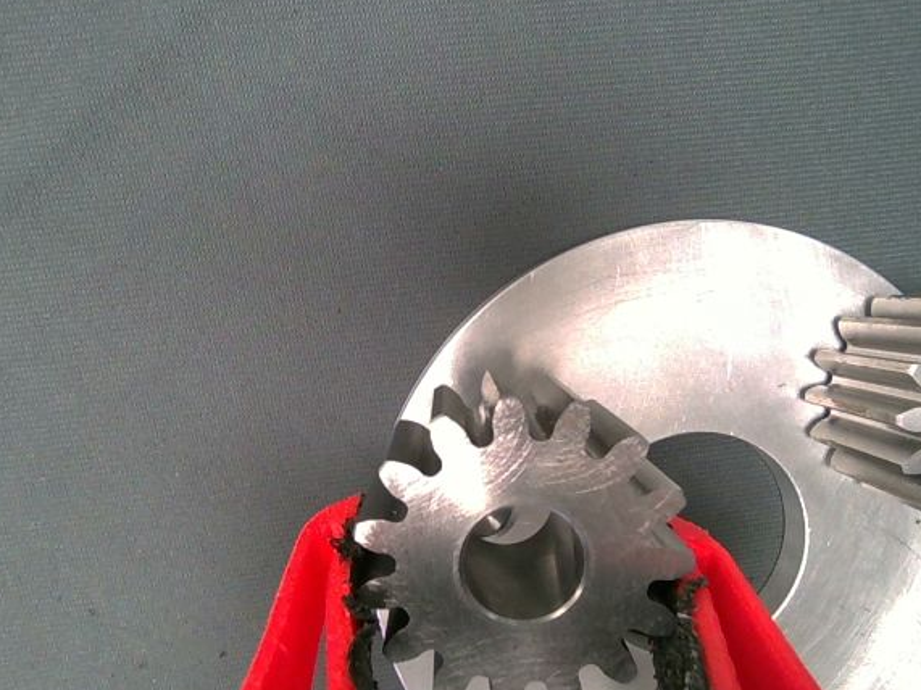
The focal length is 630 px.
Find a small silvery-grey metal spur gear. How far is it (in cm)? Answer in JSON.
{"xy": [528, 548], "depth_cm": 9.3}
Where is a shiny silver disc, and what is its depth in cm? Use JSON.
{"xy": [686, 326], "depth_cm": 12.2}
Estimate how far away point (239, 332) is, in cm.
12.3
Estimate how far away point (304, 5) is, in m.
0.115
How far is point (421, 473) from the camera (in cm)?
7.6
